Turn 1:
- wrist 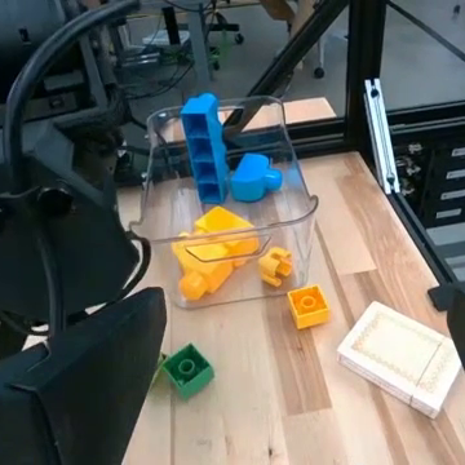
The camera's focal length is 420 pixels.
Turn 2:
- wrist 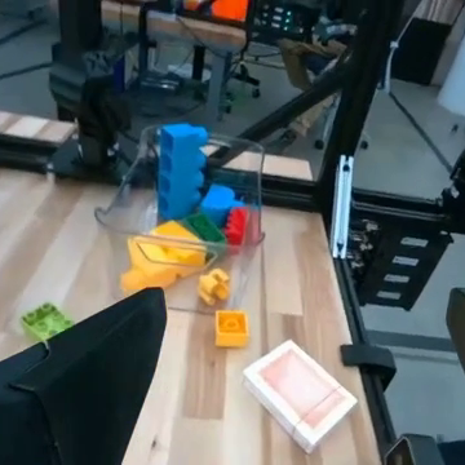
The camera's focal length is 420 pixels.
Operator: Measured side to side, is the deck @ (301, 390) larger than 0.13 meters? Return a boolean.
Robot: False
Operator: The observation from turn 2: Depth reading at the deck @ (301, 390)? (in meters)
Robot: 0.394 meters.
